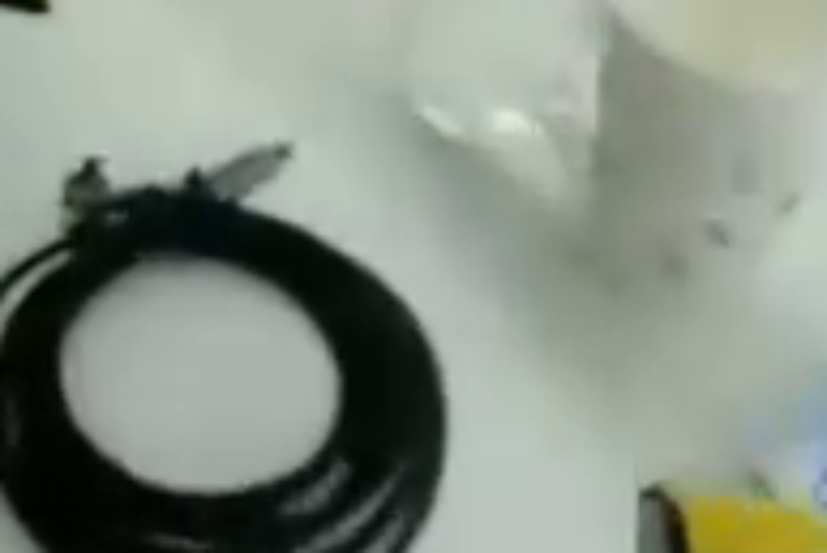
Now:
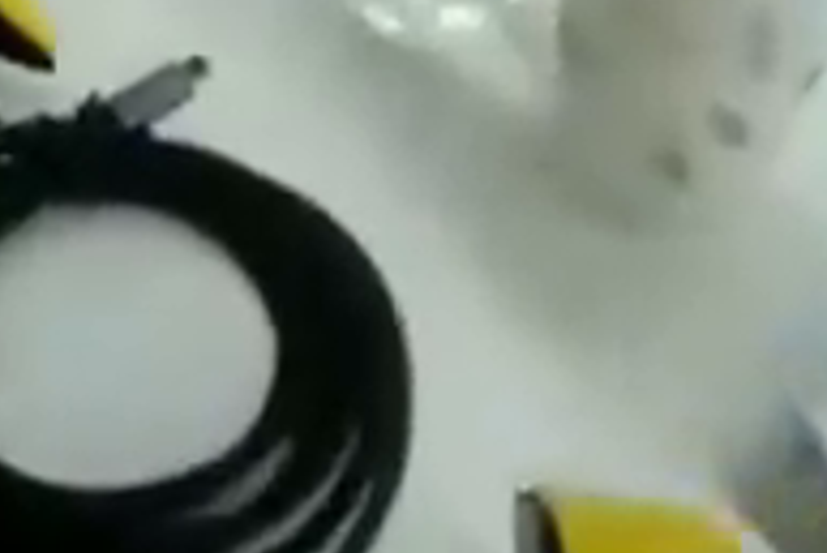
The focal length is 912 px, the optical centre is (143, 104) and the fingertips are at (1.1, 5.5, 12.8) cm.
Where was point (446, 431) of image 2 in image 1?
[471, 464]
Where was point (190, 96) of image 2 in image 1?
[274, 174]
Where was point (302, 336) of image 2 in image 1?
[362, 380]
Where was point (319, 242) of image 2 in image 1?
[381, 306]
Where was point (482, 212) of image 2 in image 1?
[518, 288]
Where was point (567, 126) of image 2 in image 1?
[594, 221]
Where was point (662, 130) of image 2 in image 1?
[664, 233]
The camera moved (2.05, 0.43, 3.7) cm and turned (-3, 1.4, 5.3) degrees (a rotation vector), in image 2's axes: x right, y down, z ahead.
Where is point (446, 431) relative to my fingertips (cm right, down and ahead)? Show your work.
In image 1: (471, 464)
Lens distortion: too large to triangulate
Depth by eye ~ 14.8 cm
Right of the camera ~ 5.4 cm
Down from the camera ~ 5.8 cm
Offset = (right, down, depth) - fingertips = (5.4, 5.8, 14.8) - (1.1, 5.5, 12.8) = (4.3, 0.3, 2.0) cm
Would closing now pinch that exact spot? no
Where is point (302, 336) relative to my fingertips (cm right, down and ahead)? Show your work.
In image 1: (362, 380)
Lens distortion: too large to triangulate
Depth by eye ~ 16.3 cm
Right of the camera ~ 2.9 cm
Down from the camera ~ 4.3 cm
Offset = (right, down, depth) - fingertips = (2.9, 4.3, 16.3) - (1.1, 5.5, 12.8) = (1.8, -1.2, 3.5) cm
Would closing now pinch that exact spot? no
